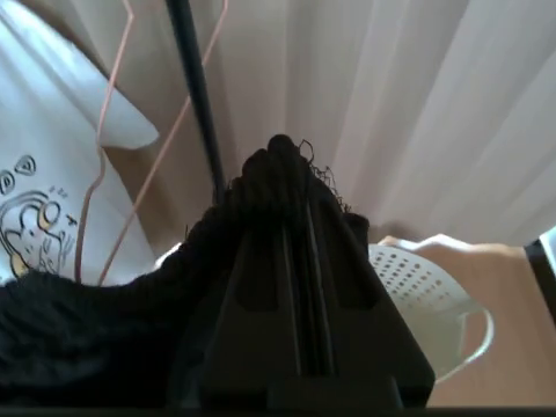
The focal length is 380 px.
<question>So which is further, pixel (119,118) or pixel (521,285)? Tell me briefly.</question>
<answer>pixel (521,285)</answer>
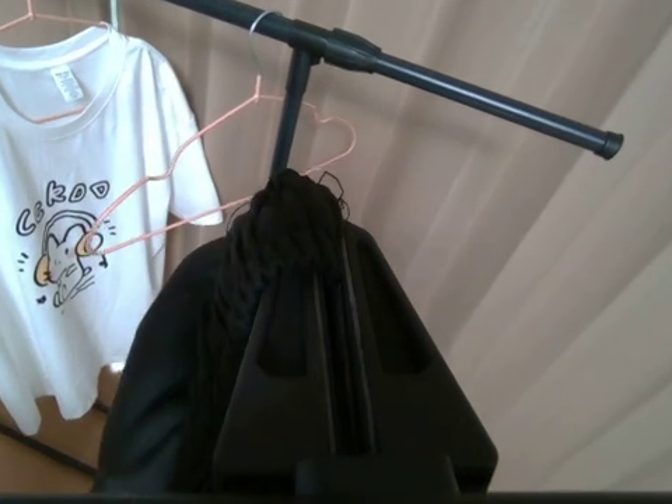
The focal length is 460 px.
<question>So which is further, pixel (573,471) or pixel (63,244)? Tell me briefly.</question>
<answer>pixel (573,471)</answer>
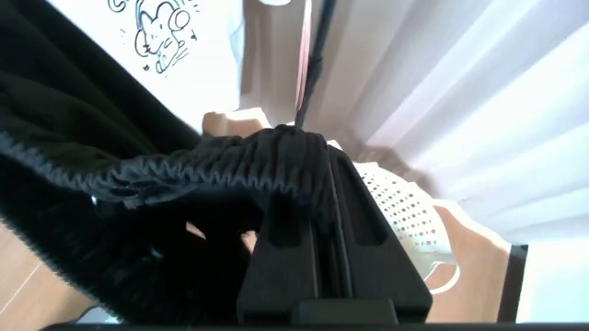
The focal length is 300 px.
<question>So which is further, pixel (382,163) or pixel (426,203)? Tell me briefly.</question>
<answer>pixel (382,163)</answer>
